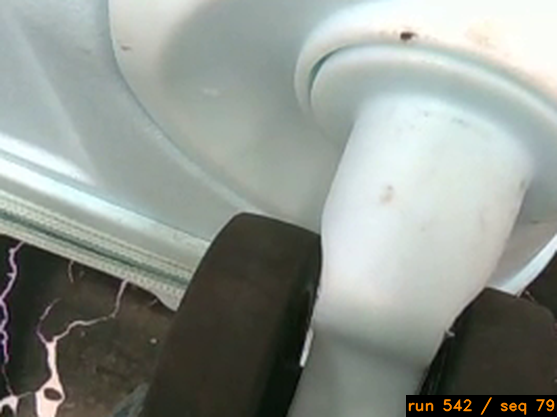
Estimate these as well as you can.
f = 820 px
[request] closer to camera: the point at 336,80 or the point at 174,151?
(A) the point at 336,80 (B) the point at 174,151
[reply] (A)
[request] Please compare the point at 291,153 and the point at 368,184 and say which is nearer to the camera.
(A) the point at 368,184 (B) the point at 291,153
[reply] (A)
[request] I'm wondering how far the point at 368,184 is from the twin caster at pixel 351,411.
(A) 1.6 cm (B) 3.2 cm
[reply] (B)
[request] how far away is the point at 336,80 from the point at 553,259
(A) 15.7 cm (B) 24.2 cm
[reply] (B)
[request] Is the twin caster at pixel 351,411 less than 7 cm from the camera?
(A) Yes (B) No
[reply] (B)
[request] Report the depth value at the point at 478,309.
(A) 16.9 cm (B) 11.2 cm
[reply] (B)
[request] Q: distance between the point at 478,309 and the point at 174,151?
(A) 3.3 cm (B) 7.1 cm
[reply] (B)
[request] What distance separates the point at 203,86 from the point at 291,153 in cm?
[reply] 1.9 cm
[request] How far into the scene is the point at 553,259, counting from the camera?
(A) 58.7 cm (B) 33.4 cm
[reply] (B)
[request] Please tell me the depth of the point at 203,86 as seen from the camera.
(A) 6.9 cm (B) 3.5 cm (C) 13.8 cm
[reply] (C)
